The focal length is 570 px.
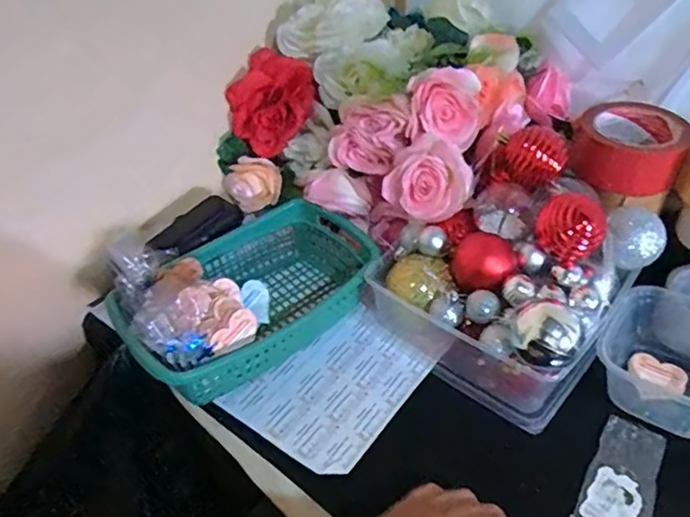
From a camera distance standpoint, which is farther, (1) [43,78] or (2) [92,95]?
(2) [92,95]

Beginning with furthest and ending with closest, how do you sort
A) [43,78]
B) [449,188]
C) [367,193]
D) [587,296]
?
[367,193], [449,188], [587,296], [43,78]

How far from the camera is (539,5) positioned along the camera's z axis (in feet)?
2.142

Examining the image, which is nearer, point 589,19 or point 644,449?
point 644,449

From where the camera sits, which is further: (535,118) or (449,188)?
(535,118)

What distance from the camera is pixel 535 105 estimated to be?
24.56 inches

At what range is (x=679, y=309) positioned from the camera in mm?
537

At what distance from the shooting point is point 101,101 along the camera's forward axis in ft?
1.814

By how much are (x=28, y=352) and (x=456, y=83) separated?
52.9cm

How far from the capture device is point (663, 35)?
1.940ft

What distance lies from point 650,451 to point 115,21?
2.091 feet

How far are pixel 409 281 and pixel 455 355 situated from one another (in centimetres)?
8.5

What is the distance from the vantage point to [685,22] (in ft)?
1.891

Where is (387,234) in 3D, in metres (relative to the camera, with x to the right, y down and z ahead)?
(0.047, -0.026, 0.637)

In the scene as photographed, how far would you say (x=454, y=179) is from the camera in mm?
547

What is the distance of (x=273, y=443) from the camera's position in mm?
494

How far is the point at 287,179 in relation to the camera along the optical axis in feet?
2.183

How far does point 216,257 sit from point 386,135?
0.219 m

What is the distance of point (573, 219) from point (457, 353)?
0.160 meters

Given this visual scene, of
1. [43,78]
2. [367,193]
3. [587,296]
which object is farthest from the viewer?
[367,193]

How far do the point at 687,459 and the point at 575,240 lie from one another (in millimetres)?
196

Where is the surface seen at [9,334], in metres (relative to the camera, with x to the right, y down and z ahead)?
(-0.352, 0.080, 0.602)

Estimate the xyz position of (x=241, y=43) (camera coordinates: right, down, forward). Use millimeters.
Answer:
(-170, -353, 942)
